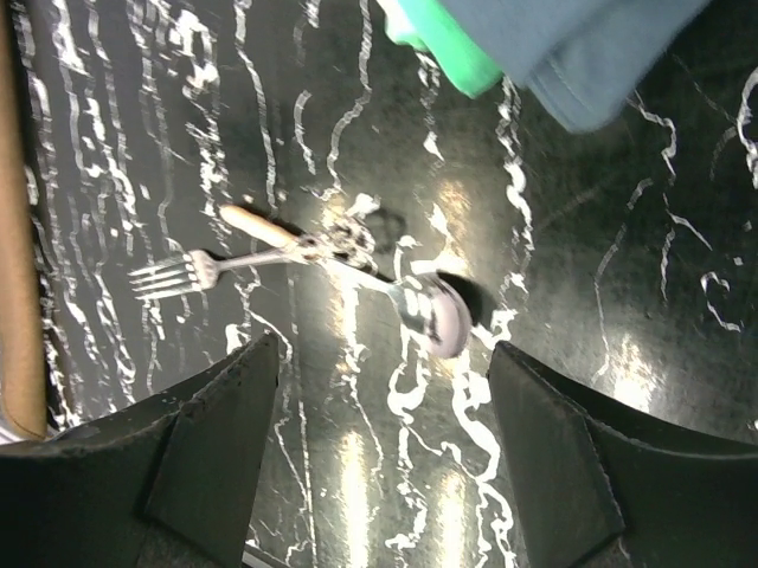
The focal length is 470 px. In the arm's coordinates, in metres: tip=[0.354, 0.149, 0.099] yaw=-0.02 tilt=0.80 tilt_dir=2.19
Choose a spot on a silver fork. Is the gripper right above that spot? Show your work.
Silver fork: pixel (187, 272)
Where the gripper would land: (463, 296)
Gap right in the image ~ -0.211 m
Gap up in the image ~ -0.013 m, after correcting for the viewing angle (in raw pixels, the point is above the landing spot)
Image right, in the arm's axes = (cos(yaw), sin(yaw)) = (cos(-0.02), sin(-0.02)) = (1.000, -0.020)
Image up, in the arm's axes = (-sin(yaw), cos(yaw)) = (0.020, 1.000)
Move = gap right * image right + gap up * image up = -0.211 * (1.000, -0.020) + (-0.013) * (0.020, 1.000) = (-0.211, -0.009) m
Target = tip + move = (0.354, 0.149) + (-0.211, -0.009) = (0.143, 0.140) m
Length of the move = sqrt((-0.211)**2 + (-0.009)**2) = 0.211 m
Lined up (within 0.02 m)? 0.211 >= 0.02, so no
